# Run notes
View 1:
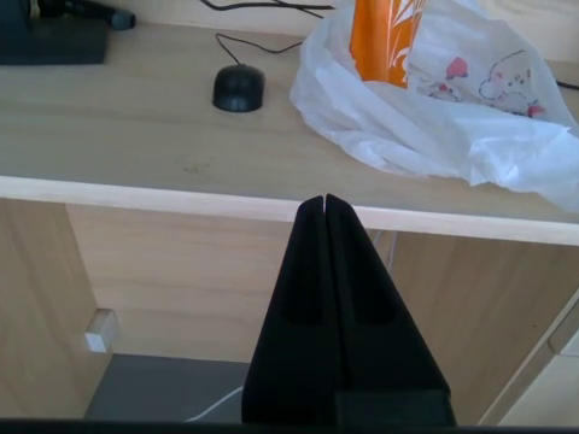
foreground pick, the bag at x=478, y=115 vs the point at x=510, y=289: the bag at x=478, y=115
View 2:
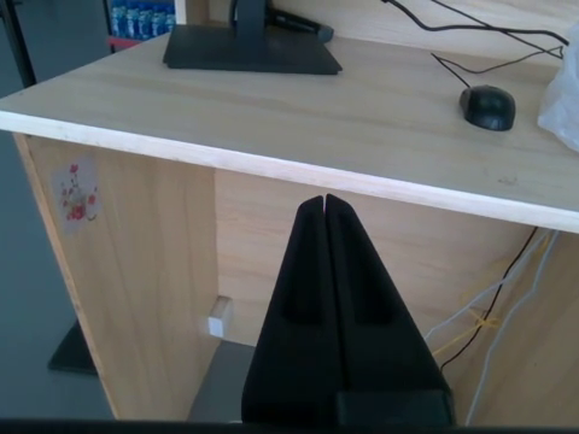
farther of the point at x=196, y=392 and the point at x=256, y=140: the point at x=196, y=392
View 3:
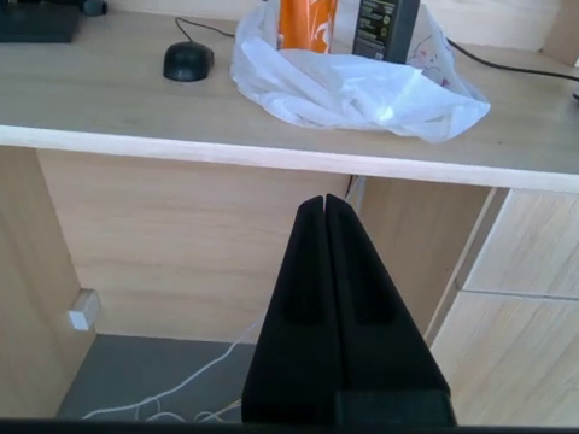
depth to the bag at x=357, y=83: 11.8 inches
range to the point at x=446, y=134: 11.5 inches
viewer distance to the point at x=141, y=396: 41.0 inches
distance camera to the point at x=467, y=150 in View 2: 14.0 inches
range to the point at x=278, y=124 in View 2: 14.4 inches
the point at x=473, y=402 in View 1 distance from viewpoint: 18.2 inches
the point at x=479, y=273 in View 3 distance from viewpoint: 15.2 inches
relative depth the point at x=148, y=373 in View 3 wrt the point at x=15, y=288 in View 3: 11.7 inches
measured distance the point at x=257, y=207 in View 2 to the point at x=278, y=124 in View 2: 20.2 inches
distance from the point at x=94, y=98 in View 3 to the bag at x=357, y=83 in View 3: 10.0 inches
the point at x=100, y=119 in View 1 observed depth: 13.6 inches
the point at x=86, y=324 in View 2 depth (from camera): 19.7 inches
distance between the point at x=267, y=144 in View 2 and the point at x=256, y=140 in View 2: 0.4 inches
